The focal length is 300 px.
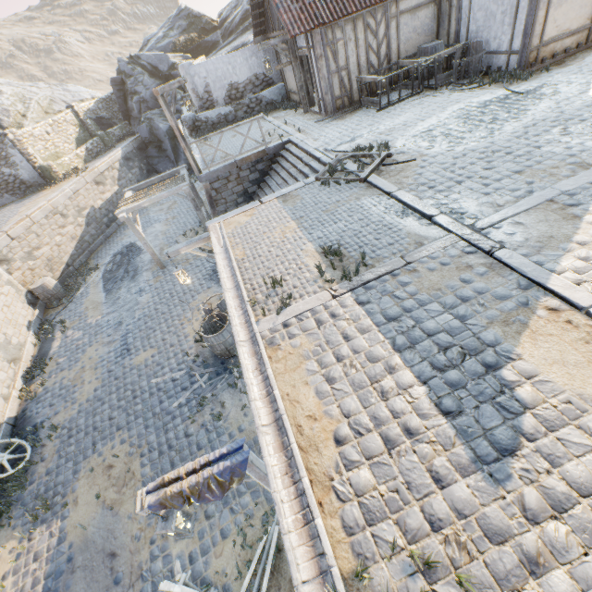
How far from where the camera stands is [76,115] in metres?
21.7

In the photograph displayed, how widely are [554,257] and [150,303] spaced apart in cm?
1272

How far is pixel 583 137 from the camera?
638 centimetres

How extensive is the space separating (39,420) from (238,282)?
29.1ft

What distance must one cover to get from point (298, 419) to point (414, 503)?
58.1 inches

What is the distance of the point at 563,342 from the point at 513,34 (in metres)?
11.6

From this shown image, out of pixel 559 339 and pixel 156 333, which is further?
pixel 156 333

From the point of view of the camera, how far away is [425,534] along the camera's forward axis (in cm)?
264

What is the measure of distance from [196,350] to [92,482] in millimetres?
4116

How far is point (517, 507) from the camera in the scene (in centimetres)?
260

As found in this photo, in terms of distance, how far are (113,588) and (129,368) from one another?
18.6 feet

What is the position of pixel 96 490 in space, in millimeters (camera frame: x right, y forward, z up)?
(-4875, 7238, -4761)

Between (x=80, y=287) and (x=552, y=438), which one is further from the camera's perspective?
(x=80, y=287)

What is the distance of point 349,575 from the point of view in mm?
2582

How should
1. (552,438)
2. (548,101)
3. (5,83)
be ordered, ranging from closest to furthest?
(552,438) < (548,101) < (5,83)

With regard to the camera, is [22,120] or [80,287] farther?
[22,120]

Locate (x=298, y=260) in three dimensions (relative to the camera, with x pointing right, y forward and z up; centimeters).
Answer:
(5, 610, 73)

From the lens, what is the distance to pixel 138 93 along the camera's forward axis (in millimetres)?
22406

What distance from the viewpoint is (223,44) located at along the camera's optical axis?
25.4m

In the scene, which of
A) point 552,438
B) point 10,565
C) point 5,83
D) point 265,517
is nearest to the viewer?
point 552,438

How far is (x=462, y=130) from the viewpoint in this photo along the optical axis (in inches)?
323

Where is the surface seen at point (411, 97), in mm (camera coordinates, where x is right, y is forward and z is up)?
(4468, 11484, 7698)

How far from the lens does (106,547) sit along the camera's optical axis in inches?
248
